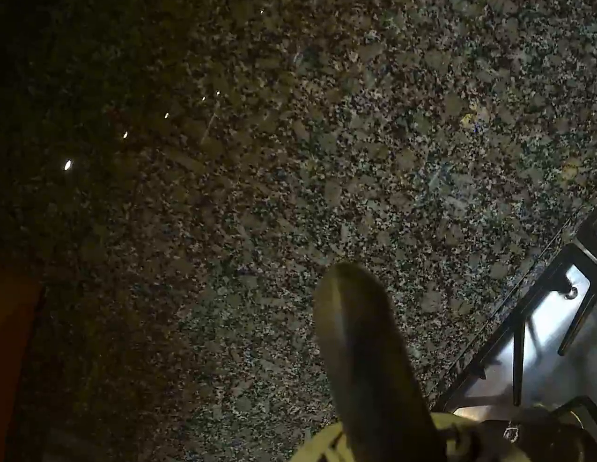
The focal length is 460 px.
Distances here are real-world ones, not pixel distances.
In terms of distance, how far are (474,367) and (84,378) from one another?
450 mm

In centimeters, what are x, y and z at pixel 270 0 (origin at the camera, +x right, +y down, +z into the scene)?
(-2.7, -19.6, 40.4)

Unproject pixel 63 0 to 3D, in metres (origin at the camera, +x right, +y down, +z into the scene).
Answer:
(-0.207, -0.200, 0.410)

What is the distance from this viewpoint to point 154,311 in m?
0.517

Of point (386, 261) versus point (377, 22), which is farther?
point (386, 261)

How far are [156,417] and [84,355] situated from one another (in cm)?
11.5

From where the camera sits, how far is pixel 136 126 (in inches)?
17.61

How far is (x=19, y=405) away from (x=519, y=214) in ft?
2.111

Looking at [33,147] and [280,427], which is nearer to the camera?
[33,147]

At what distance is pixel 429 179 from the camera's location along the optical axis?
450mm

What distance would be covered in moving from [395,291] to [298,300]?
0.107m

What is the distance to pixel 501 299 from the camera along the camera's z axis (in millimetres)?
493

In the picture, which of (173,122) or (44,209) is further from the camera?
(44,209)

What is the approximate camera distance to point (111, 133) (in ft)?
1.479

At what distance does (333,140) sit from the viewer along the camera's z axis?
1.453 ft

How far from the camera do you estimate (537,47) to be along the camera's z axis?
0.399 metres

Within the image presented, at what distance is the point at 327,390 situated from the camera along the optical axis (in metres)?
0.548

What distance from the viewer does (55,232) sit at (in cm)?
48.8

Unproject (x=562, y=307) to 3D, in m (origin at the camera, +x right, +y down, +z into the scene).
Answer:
(0.233, 0.065, 0.365)

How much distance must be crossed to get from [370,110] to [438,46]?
0.085 m

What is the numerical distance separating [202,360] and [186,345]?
2.5 cm

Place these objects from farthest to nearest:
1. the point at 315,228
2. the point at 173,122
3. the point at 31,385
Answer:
the point at 31,385
the point at 315,228
the point at 173,122

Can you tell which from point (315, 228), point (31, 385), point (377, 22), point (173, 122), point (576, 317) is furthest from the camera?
point (31, 385)
